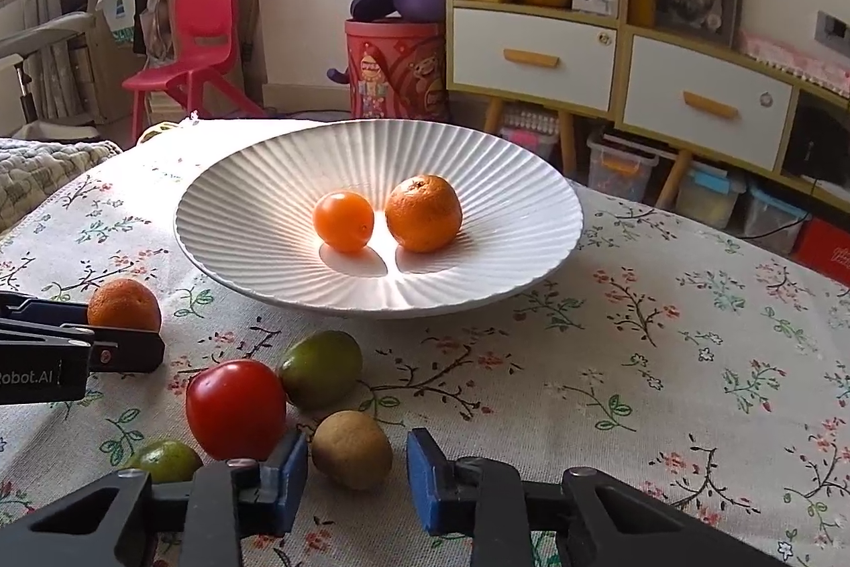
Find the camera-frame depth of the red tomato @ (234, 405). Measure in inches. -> 6 inches
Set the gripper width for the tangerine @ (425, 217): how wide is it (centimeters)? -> 4 centimeters
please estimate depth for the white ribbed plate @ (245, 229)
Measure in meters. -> 0.25 meters
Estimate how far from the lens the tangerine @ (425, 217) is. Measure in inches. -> 10 inches
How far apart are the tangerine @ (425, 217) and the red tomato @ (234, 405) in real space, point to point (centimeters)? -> 14 centimeters
